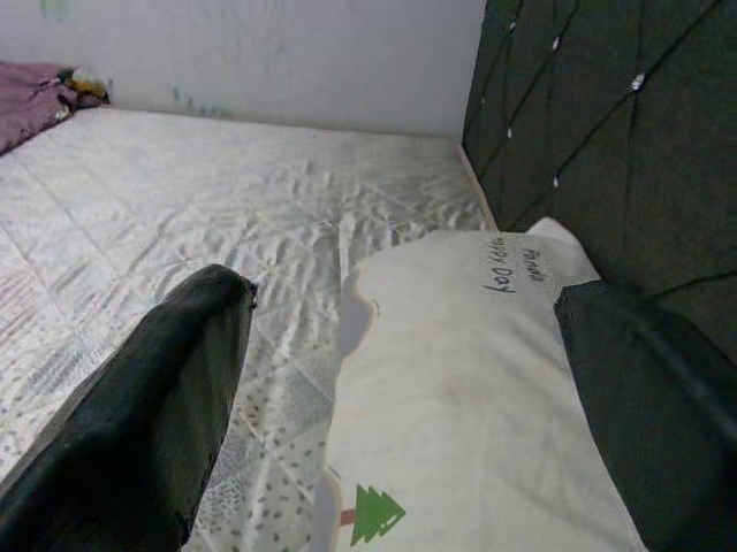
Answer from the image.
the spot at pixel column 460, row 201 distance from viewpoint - 105 cm
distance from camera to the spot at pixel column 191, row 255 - 80 cm
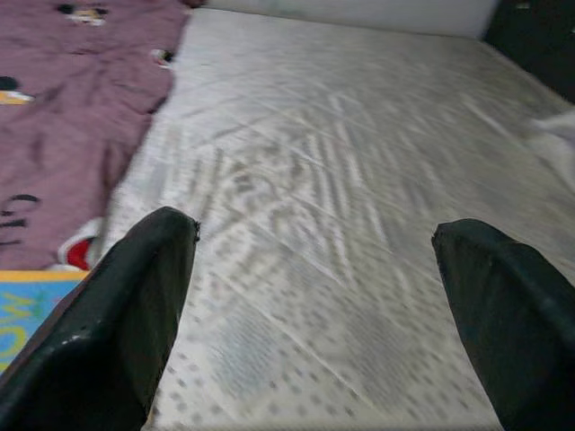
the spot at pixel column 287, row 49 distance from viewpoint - 107 cm
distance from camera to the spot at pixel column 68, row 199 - 48 cm
